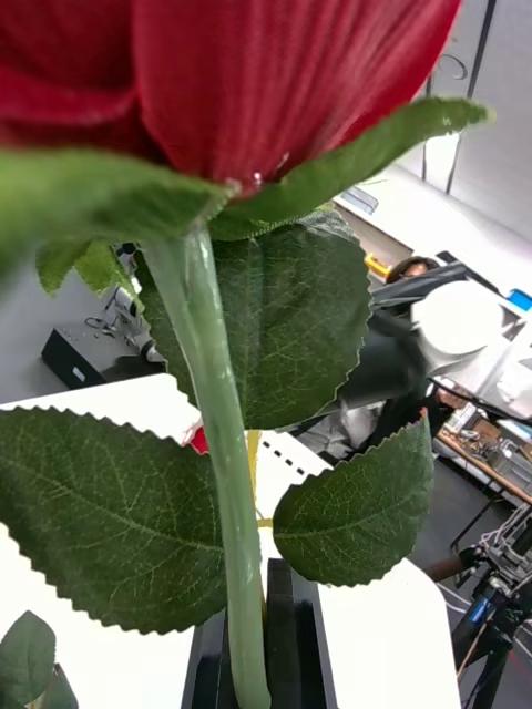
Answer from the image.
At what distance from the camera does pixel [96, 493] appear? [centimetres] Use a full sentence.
The z-distance from the camera to pixel [96, 493] is 8.7 centimetres.
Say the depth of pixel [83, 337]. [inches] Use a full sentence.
From the viewpoint of this photo, pixel [83, 337] is 89.7 inches away.
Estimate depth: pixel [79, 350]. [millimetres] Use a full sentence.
Pixel [79, 350] has a depth from the camera of 2123 millimetres.
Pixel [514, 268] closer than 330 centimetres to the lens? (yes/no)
no
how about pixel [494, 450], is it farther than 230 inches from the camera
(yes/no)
no
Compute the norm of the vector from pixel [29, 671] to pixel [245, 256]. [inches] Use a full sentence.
The straight-line distance between pixel [29, 671] and pixel [245, 256] is 15.0 inches.
